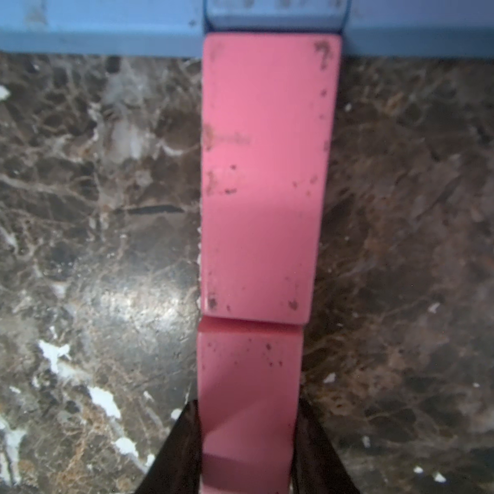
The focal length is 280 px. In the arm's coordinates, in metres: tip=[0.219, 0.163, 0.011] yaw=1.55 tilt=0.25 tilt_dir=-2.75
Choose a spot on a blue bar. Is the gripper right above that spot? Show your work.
Blue bar: at (66, 26)
Spot straight below the gripper: (245, 412)
Offset right in the picture ≈ -0.037 m
Offset up in the picture ≈ 0.102 m
Picture right, in the arm's axes = (cos(yaw), sin(yaw)) = (cos(1.55), sin(1.55)) = (0.021, 1.000)
Picture up, in the arm's axes = (-sin(yaw), cos(yaw)) = (-1.000, 0.021)
Move = offset right * picture right + offset up * picture up = -0.037 * (0.021, 1.000) + 0.102 * (-1.000, 0.021) = (-0.103, -0.035) m
Goal = tip + move = (0.219, 0.163) + (-0.103, -0.035) = (0.116, 0.128) m
Distance to move = sqrt((-0.103)^2 + (-0.035)^2) = 0.109 m
Lined up (within 0.02 m)? 0.109 >= 0.02, so no
